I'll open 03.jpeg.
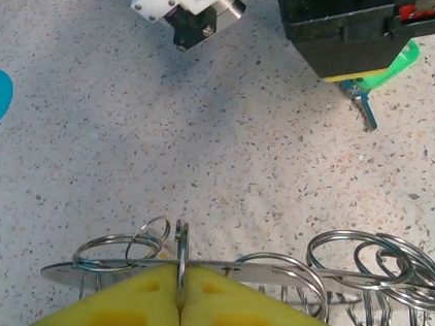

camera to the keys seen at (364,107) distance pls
10.5 inches.
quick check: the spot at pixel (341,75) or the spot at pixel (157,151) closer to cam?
The spot at pixel (341,75).
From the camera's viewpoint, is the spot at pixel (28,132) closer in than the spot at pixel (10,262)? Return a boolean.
False
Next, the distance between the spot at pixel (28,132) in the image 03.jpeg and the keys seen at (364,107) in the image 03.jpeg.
10.3 inches.
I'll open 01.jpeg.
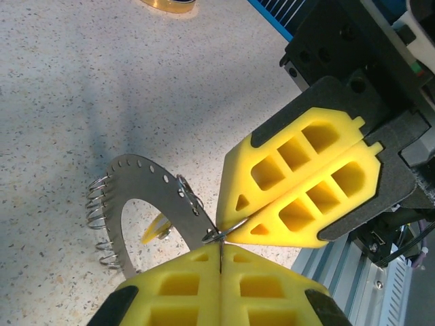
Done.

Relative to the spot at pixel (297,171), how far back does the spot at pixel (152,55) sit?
11.4 inches.
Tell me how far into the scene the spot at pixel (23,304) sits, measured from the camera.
7.4 inches.
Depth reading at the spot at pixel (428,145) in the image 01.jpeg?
3.6 inches.
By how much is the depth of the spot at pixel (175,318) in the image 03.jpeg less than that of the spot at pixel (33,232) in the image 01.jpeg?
5.6 inches.
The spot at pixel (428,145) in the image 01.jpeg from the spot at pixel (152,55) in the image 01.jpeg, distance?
14.6 inches.
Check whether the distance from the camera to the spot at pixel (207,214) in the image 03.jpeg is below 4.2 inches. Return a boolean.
False
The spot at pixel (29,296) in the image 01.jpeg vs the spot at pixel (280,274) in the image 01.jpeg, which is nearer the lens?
The spot at pixel (280,274) in the image 01.jpeg.
